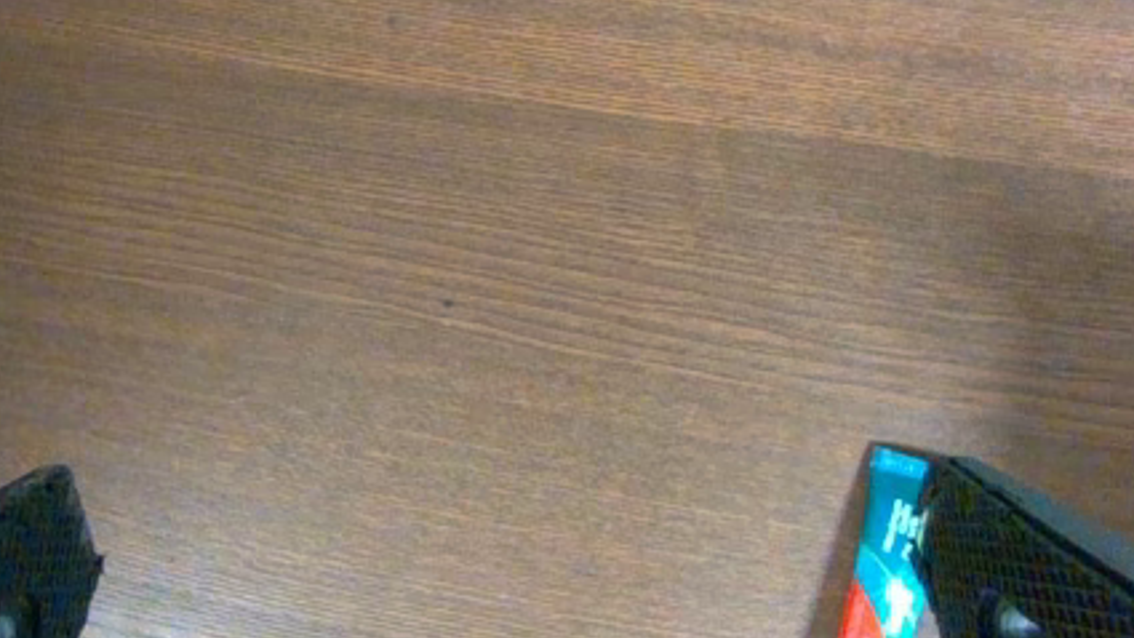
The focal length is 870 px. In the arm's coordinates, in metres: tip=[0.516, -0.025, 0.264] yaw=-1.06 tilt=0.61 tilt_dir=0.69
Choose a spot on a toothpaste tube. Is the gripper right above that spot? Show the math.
Toothpaste tube: at (889, 596)
Where the gripper would land: (588, 377)
Error right in the image ≈ 0.113 m
Error up in the image ≈ -0.078 m
Image right, in the arm's axes = (cos(yaw), sin(yaw)) = (cos(-1.06), sin(-1.06)) = (0.489, -0.872)
Image up, in the arm's axes = (-sin(yaw), cos(yaw)) = (0.872, 0.489)
Move = error right × image right + error up × image up = 0.113 × (0.489, -0.872) + (-0.078) × (0.872, 0.489) = (-0.013, -0.137) m
Target = tip + move = (0.516, -0.025) + (-0.013, -0.137) = (0.503, -0.162) m
Distance to move = √((-0.013)² + (-0.137)²) = 0.138 m
Lined up (within 0.02 m)? 0.138 ≥ 0.02, so no
